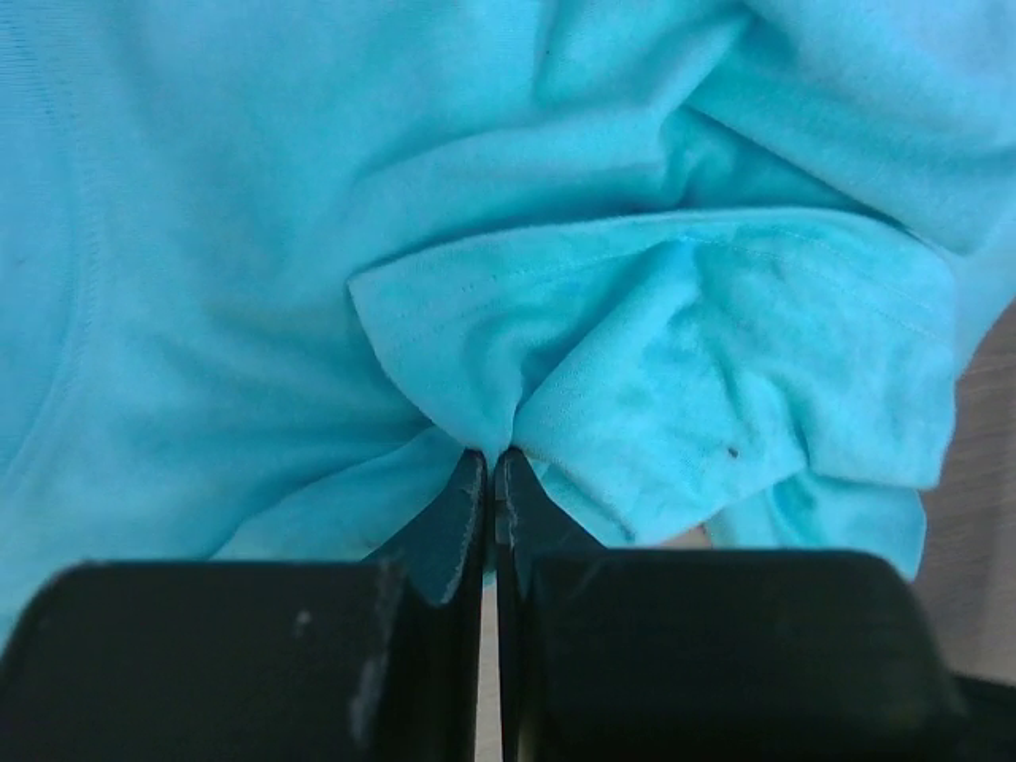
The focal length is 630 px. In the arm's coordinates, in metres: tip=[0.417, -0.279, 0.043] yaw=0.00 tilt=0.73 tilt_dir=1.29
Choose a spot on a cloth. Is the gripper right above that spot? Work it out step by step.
Cloth: pixel (678, 246)
Spot straight below the gripper: (475, 435)
Error right in the image ≈ 0.048 m
Error up in the image ≈ 0.051 m
Image right, in the arm's axes = (cos(yaw), sin(yaw)) = (cos(0.00), sin(0.00)) = (1.000, 0.000)
Image up, in the arm's axes = (-sin(yaw), cos(yaw)) = (0.000, 1.000)
Move = error right × image right + error up × image up = 0.048 × (1.000, 0.000) + 0.051 × (0.000, 1.000) = (0.048, 0.051) m
Goal = tip + move = (0.417, -0.279) + (0.048, 0.051) = (0.465, -0.228) m
Length of the move = √(0.048² + 0.051²) = 0.070 m
Lined up (within 0.02 m)? 0.070 ≥ 0.02, so no
